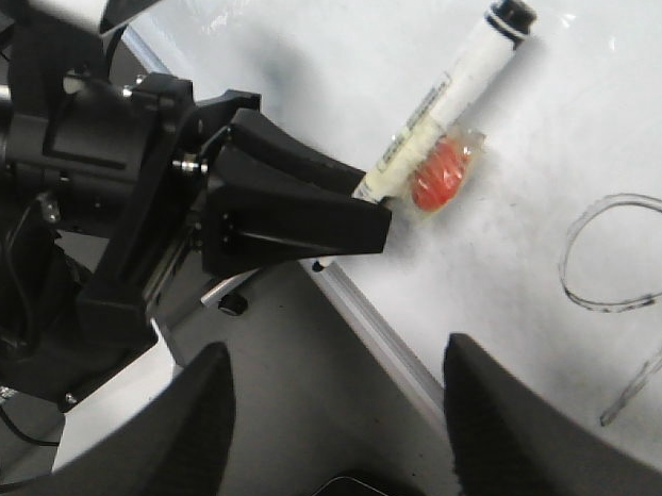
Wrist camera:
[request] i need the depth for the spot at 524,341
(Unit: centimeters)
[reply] About 21.0 centimetres.
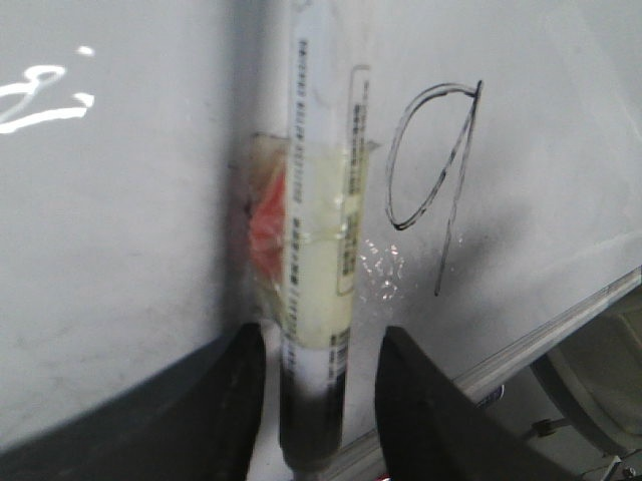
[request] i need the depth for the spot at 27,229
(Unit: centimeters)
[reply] About 8.2 centimetres.
